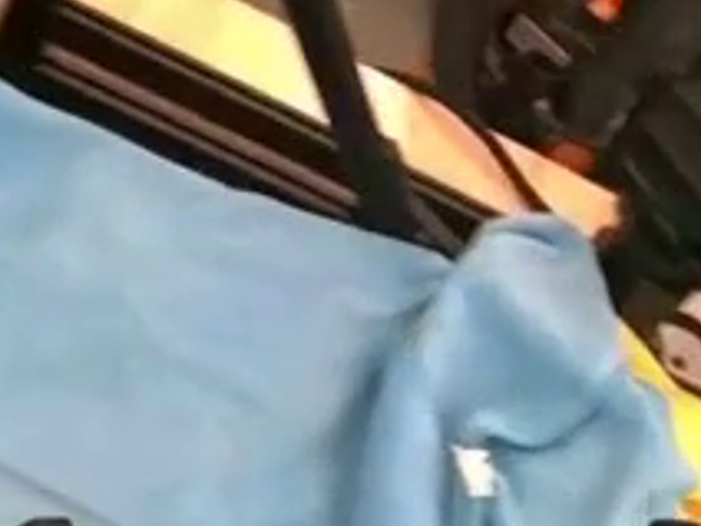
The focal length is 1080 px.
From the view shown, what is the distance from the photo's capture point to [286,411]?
47.3 centimetres

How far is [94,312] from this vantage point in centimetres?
45.2

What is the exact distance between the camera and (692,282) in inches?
22.93

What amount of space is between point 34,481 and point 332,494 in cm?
12.5

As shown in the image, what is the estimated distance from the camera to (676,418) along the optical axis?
0.547 m

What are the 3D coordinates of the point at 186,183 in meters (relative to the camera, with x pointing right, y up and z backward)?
(-0.080, 0.038, -0.525)

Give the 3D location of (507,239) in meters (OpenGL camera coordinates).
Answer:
(0.079, 0.010, -0.565)

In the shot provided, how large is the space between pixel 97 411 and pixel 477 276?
0.196 m

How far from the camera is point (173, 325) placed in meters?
0.472

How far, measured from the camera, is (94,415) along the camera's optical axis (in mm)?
424

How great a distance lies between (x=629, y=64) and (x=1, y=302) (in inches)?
10.31

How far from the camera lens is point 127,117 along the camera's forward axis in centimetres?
55.7

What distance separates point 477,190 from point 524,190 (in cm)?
3.5

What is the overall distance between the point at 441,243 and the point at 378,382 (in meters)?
0.110

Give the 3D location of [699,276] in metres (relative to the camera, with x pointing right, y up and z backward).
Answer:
(0.178, -0.009, -0.571)

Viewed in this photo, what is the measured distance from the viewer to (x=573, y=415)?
48.8cm

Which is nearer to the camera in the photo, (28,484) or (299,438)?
(28,484)

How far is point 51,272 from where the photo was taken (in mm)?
450

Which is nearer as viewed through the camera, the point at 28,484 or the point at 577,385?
the point at 28,484

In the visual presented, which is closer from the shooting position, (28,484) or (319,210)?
(28,484)

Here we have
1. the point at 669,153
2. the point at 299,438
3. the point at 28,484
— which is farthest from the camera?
the point at 669,153

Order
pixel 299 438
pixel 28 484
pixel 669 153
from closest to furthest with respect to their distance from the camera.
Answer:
pixel 28 484, pixel 299 438, pixel 669 153

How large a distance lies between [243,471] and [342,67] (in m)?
0.201
